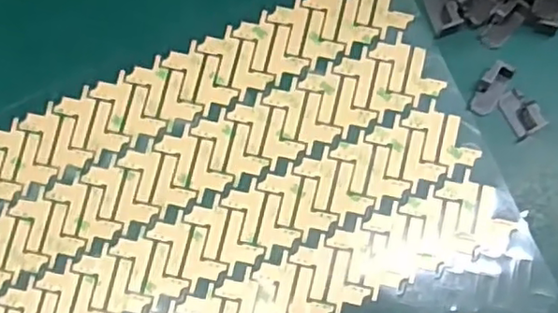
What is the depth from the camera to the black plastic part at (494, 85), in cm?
25.9
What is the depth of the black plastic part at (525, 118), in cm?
25.8
